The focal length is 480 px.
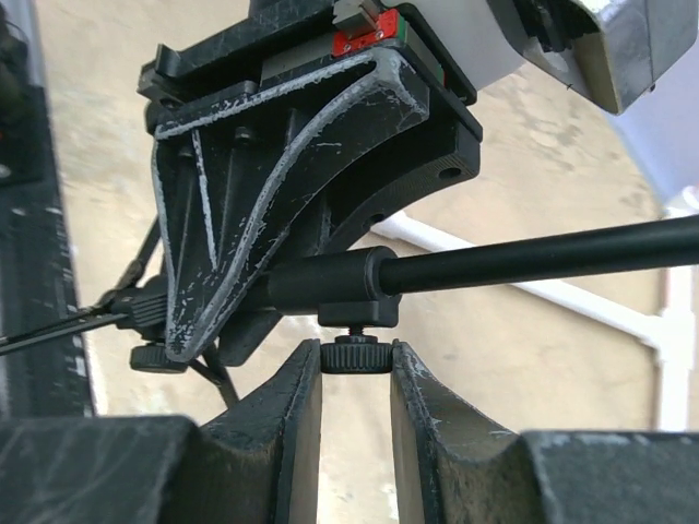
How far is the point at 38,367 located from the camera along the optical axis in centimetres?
42.5

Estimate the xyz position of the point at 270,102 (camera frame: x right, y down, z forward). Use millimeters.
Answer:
(-23, -46, 138)

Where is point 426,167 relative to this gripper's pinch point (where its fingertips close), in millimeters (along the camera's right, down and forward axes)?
(22, -58, 3)

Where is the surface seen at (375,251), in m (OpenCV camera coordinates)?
(0.007, -0.003, 0.132)

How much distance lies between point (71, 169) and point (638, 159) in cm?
71.5

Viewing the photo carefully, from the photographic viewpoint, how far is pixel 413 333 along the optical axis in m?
0.492

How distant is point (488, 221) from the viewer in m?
0.565

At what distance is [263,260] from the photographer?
15.3cm

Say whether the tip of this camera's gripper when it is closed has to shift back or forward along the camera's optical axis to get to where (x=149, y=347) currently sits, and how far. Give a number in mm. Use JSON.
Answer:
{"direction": "forward", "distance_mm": 31}

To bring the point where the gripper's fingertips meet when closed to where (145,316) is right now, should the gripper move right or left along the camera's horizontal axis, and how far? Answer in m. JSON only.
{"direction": "left", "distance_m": 0.078}

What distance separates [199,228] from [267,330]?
44 millimetres

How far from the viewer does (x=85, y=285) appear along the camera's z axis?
46.6 centimetres

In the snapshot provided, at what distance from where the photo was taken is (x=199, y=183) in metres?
0.165

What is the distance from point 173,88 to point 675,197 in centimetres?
64.2

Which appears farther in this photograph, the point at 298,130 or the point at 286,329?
the point at 286,329

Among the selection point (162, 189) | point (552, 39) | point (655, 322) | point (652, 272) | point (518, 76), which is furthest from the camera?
point (518, 76)

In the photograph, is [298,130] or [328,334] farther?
[328,334]

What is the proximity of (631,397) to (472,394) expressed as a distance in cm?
18.2

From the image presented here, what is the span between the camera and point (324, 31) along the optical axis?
0.132 m

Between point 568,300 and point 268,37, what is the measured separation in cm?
46.6

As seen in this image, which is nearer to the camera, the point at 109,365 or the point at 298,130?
the point at 298,130

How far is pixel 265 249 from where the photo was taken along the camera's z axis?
0.151 m

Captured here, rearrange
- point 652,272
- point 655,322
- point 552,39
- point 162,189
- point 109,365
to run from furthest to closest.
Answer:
point 652,272 → point 655,322 → point 109,365 → point 162,189 → point 552,39

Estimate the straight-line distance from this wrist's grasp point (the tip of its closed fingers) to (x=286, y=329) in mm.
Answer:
337

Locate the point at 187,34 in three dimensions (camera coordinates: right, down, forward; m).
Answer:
(-0.210, -0.295, 0.621)

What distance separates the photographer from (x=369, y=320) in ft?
0.429

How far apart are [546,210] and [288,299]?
518mm
